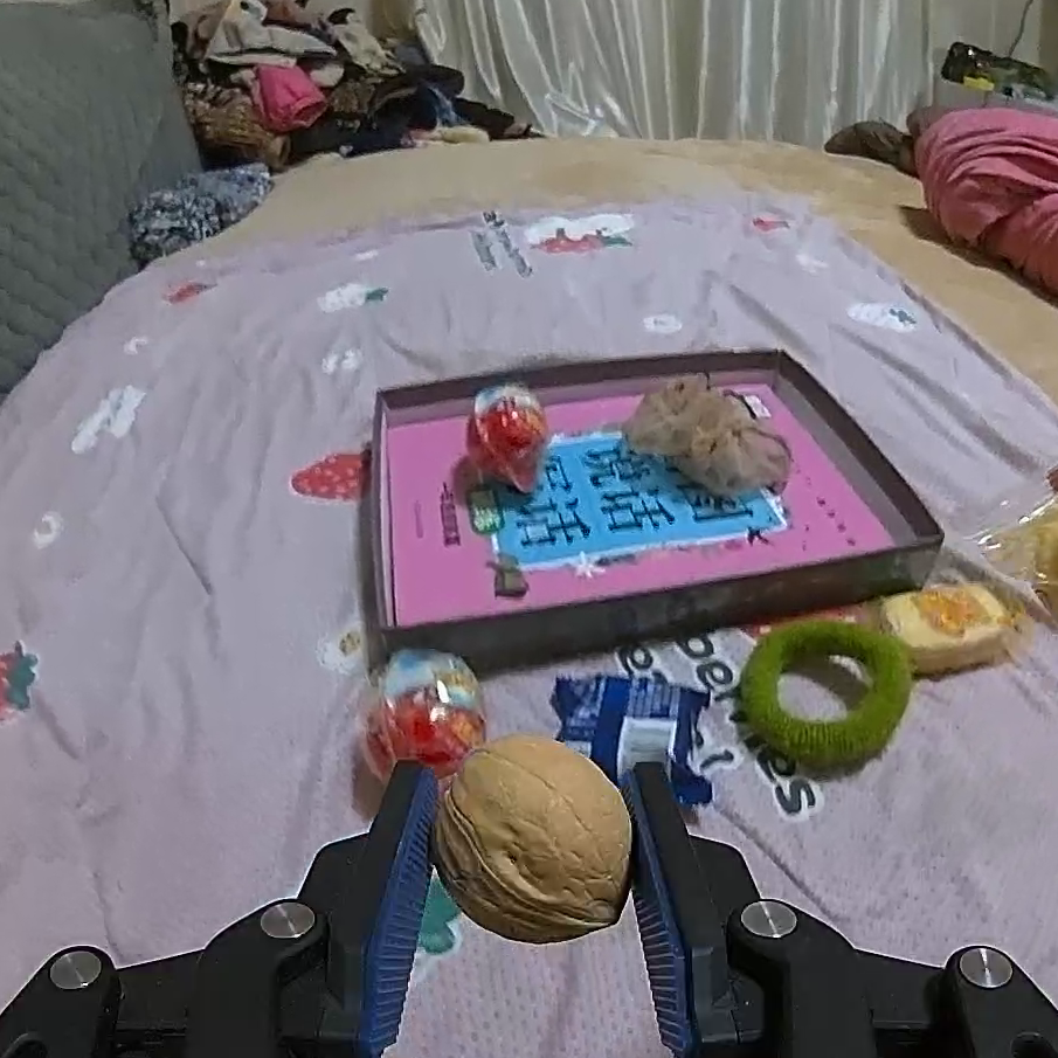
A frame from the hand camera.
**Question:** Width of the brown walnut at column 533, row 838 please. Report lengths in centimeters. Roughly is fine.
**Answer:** 3 cm

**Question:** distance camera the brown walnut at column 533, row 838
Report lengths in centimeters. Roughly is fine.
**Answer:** 10 cm

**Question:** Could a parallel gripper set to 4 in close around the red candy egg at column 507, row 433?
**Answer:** Yes

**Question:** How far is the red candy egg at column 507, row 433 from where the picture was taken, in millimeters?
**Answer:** 410 mm

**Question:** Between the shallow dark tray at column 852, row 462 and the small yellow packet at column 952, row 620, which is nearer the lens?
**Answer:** The small yellow packet

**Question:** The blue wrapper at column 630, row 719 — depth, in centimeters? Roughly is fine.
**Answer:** 29 cm

